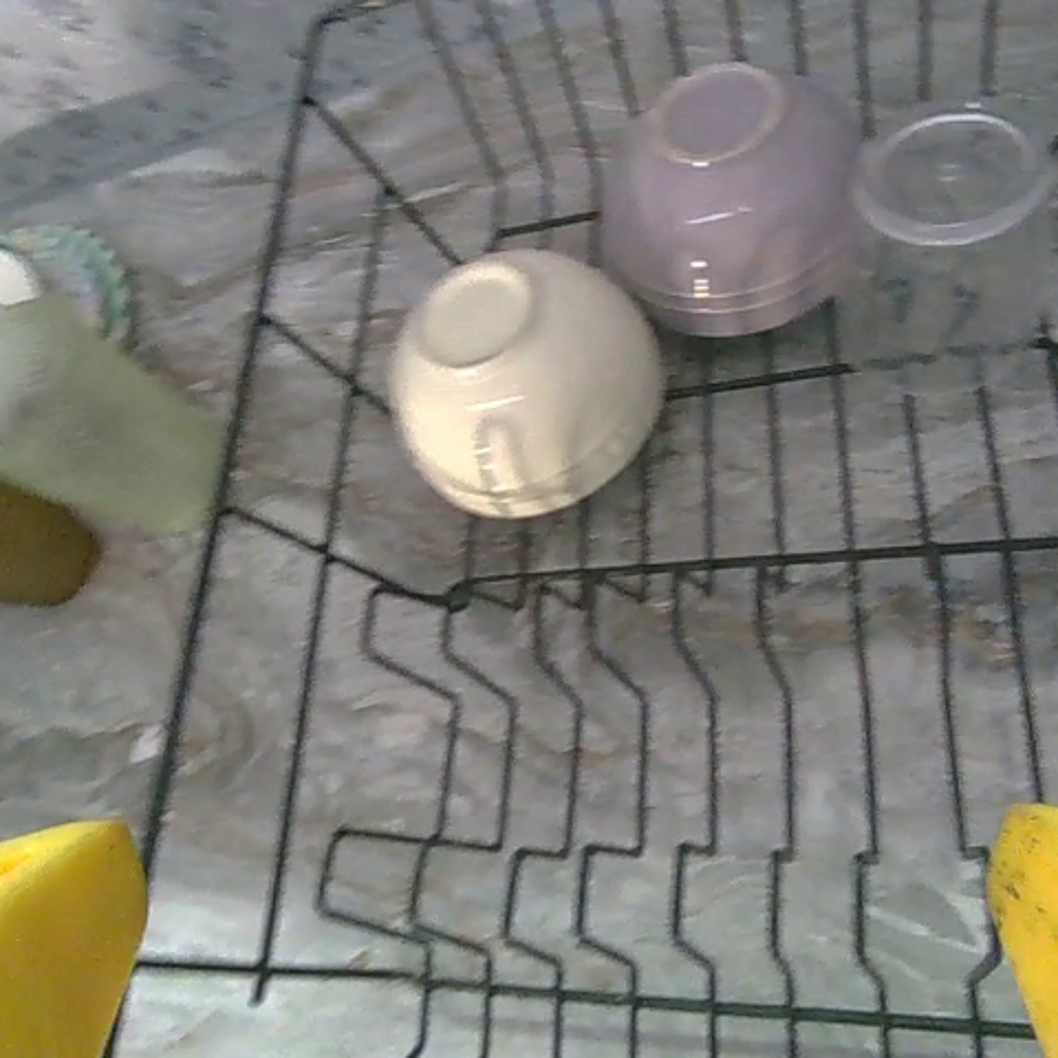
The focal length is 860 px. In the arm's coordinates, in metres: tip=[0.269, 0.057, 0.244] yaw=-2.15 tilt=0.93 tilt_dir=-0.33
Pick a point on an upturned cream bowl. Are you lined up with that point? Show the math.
Upturned cream bowl: at (525, 380)
Going straight down, the gripper lands at: (784, 911)
Gap right in the image ~ -0.060 m
Gap up in the image ~ 0.176 m
Image right, in the arm's axes = (cos(yaw), sin(yaw)) = (cos(-2.15), sin(-2.15)) = (-0.547, -0.837)
Image up, in the arm's axes = (-sin(yaw), cos(yaw)) = (0.837, -0.547)
Move = gap right * image right + gap up * image up = -0.060 * (-0.547, -0.837) + 0.176 * (0.837, -0.547) = (0.180, -0.046) m
Goal = tip + move = (0.269, 0.057) + (0.180, -0.046) = (0.449, 0.011) m
Distance to move = sqrt(0.180**2 + (-0.046)**2) = 0.186 m
Lined up (within 0.02 m)? 0.186 >= 0.02, so no
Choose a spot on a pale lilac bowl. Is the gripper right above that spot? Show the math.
Pale lilac bowl: at (730, 199)
Going straight down, the gripper lands at: (784, 911)
Gap right in the image ~ 0.021 m (measured in the arm's xy plane; from this camera angle, the point appears left of the landing spot)
Gap up in the image ~ 0.237 m
Image right, in the arm's axes = (cos(yaw), sin(yaw)) = (cos(-2.15), sin(-2.15)) = (-0.547, -0.837)
Image up, in the arm's axes = (-sin(yaw), cos(yaw)) = (0.837, -0.547)
Move = gap right * image right + gap up * image up = 0.021 * (-0.547, -0.837) + 0.237 * (0.837, -0.547) = (0.187, -0.147) m
Goal = tip + move = (0.269, 0.057) + (0.187, -0.147) = (0.456, -0.090) m
Distance to move = sqrt(0.187**2 + (-0.147)**2) = 0.238 m
Lined up (within 0.02 m)? 0.238 >= 0.02, so no
